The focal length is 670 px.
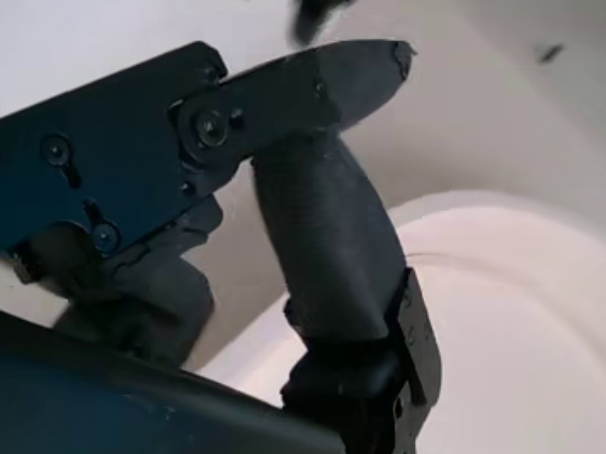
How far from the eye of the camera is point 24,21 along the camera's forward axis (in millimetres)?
440

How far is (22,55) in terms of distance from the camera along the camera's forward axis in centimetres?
46.5

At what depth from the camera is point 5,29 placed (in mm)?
433

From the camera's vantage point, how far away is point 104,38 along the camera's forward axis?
0.52 metres

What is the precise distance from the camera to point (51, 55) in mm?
489
